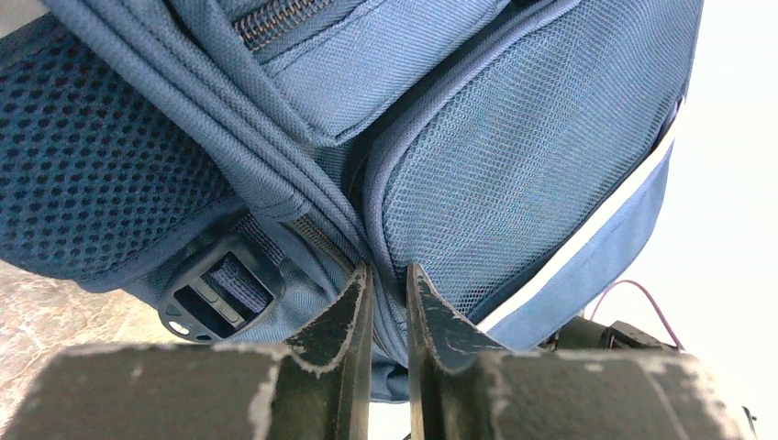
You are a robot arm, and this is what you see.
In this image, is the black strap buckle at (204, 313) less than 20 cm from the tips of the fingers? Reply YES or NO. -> YES
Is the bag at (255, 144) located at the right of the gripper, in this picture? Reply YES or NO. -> NO
